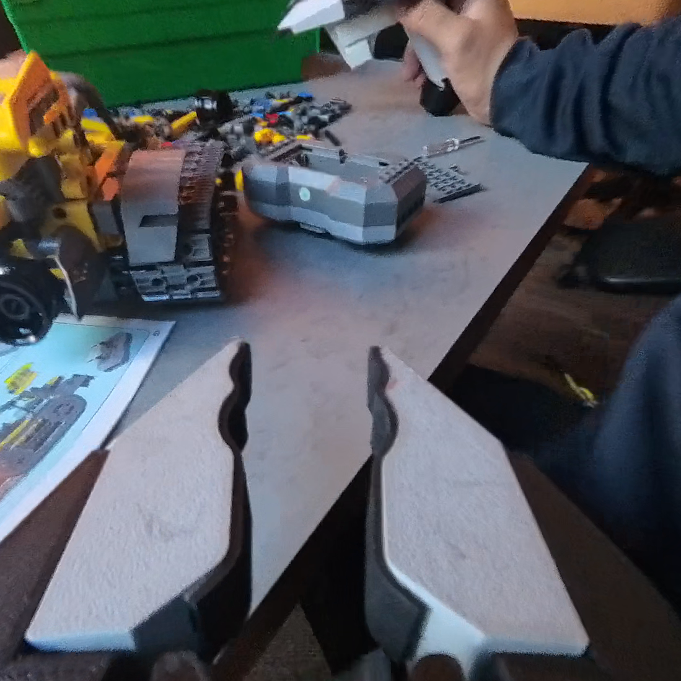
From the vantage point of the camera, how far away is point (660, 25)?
0.37 m

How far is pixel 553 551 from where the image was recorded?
7.3 centimetres

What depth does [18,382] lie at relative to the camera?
20.6 centimetres

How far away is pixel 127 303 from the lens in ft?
0.84

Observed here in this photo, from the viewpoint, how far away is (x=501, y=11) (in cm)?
41.6

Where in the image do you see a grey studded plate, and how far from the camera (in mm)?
[444, 181], 371 mm

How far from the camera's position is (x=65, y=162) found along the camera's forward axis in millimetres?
207

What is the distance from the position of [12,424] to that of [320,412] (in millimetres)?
121

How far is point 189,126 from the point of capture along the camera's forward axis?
0.47 meters

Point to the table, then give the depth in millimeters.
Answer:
(328, 303), 260 millimeters

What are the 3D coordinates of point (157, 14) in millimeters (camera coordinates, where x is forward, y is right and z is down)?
(496, -176, -298)

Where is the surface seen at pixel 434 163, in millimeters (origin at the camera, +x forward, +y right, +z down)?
(394, 66, -126)

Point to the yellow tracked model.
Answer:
(26, 187)

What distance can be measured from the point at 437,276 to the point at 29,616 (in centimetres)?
25.0

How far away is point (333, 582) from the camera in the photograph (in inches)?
6.33

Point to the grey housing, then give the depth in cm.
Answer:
[334,200], 28.3 cm
